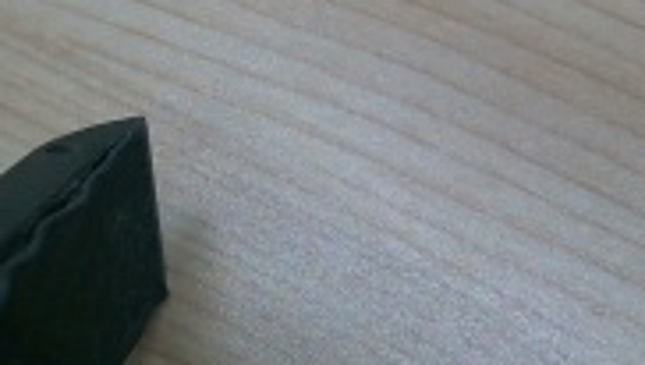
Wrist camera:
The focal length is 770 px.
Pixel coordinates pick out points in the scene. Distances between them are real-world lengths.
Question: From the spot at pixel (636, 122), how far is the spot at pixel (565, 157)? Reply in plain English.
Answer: About 1.2 cm, straight-line.

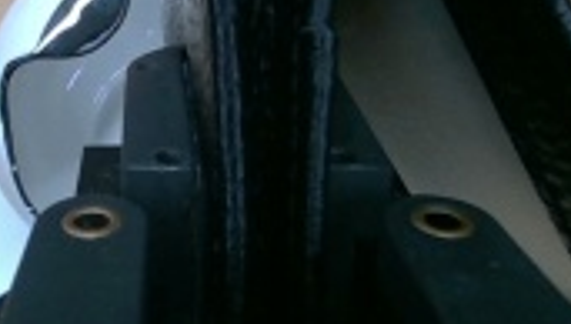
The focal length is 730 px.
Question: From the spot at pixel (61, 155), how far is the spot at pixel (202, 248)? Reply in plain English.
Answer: About 17.5 cm, straight-line.

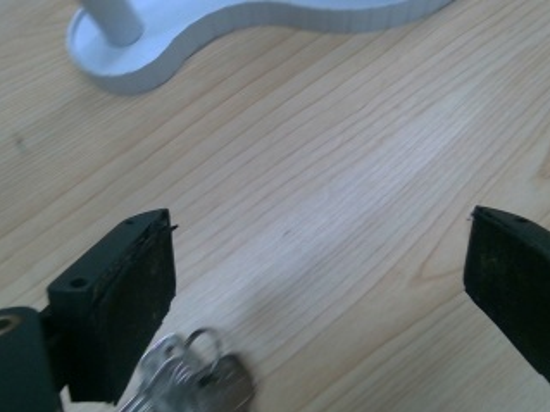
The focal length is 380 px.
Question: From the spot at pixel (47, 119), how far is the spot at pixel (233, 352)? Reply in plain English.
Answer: About 15.1 cm, straight-line.

